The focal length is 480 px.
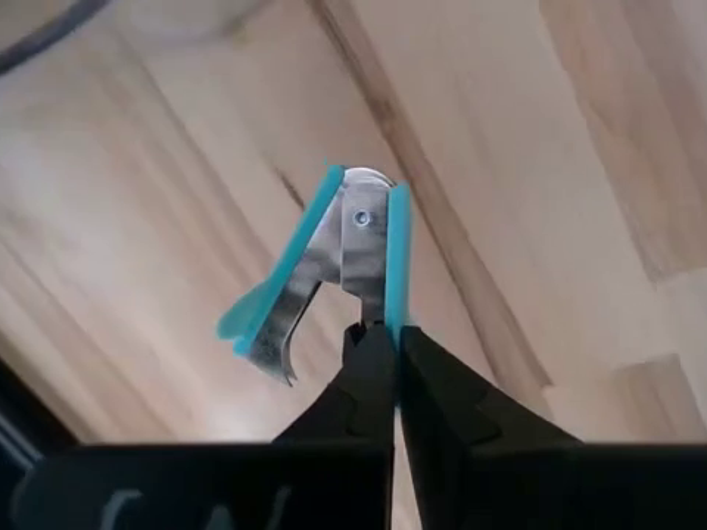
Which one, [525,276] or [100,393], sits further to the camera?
[100,393]

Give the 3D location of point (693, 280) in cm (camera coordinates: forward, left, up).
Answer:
(14.1, -10.2, -0.5)

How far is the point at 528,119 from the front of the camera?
0.439 ft

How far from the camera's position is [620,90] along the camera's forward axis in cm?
12.5

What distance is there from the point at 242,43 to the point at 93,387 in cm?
18.6

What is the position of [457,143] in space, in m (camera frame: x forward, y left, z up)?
(0.141, -0.031, 0.036)

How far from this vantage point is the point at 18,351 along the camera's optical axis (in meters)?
0.24

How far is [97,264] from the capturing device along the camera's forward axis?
0.20 metres

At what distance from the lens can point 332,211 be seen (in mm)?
108

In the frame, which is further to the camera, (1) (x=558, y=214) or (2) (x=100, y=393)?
(2) (x=100, y=393)

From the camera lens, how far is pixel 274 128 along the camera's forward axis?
0.15m

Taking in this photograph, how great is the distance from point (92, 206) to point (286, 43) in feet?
0.34

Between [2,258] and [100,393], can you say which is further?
[100,393]

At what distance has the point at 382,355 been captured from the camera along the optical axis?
88 millimetres

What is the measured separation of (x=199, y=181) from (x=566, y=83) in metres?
0.12

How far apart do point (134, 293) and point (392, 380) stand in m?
0.16

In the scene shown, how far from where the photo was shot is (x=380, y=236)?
107mm

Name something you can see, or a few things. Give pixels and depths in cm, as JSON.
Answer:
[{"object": "blue-handled staple remover", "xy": [329, 256], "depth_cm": 11.0}]
